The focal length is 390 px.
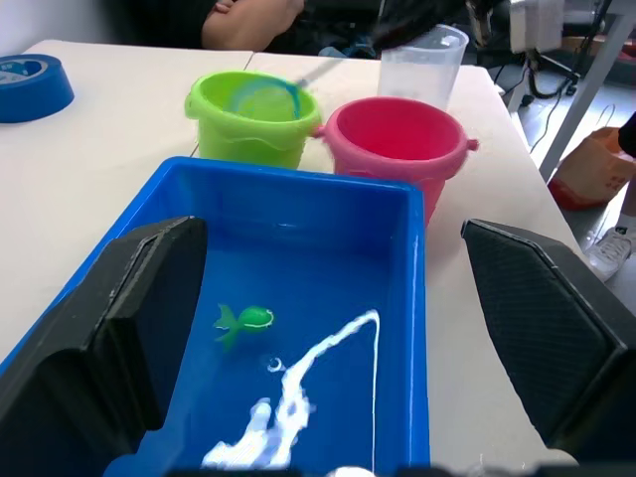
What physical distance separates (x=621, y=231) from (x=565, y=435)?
140.5 centimetres

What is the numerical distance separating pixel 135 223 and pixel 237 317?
0.305 ft

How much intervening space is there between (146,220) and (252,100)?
17.6 cm

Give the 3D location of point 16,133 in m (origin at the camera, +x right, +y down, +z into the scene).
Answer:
(-0.394, -0.136, 0.507)

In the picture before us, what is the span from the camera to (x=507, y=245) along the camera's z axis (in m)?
0.08

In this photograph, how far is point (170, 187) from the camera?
0.30 m

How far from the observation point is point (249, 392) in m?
0.24

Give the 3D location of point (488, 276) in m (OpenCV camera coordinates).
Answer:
(0.039, 0.009, 0.089)

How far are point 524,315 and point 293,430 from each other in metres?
0.19

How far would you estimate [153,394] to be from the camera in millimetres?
66

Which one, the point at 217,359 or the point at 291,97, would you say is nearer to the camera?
the point at 217,359

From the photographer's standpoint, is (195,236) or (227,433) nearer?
(195,236)

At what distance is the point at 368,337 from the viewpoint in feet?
0.88

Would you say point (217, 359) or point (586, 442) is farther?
point (217, 359)

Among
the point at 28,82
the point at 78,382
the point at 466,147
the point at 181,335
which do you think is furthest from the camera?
the point at 28,82

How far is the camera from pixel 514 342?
78mm

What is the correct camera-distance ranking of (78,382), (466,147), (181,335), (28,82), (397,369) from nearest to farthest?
(78,382) < (181,335) < (397,369) < (466,147) < (28,82)

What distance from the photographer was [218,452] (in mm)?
216

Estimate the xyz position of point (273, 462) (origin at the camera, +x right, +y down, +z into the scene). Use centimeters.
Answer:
(-2.4, 12.3, 21.3)

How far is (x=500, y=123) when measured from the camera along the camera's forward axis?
1.830 ft

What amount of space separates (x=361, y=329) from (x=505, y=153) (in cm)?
35.0

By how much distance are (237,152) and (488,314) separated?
10.89 inches

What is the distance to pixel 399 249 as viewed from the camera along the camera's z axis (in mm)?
274
